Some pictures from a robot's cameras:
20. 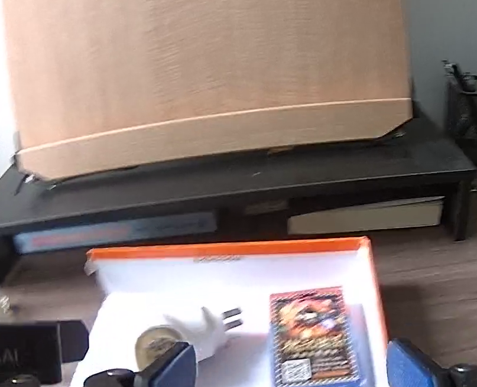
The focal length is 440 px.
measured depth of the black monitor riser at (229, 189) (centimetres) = 36.0
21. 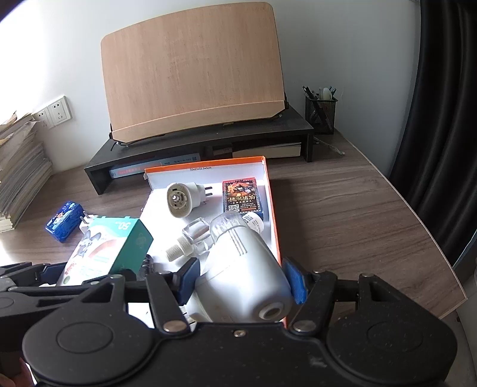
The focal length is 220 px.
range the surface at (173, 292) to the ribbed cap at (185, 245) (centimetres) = 19.2
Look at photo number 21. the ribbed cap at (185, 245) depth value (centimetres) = 27.8
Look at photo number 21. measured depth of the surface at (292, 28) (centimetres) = 41.8
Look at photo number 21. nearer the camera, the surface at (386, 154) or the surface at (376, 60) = surface at (376, 60)
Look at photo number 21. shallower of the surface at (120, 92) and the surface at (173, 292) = surface at (173, 292)
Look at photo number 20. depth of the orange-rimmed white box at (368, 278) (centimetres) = 28.8
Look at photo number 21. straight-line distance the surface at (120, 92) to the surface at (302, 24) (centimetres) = 47.8
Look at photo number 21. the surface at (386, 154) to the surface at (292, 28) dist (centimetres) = 56.7
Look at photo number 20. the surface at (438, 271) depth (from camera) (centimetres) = 34.2
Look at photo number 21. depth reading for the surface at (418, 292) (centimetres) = 20.3
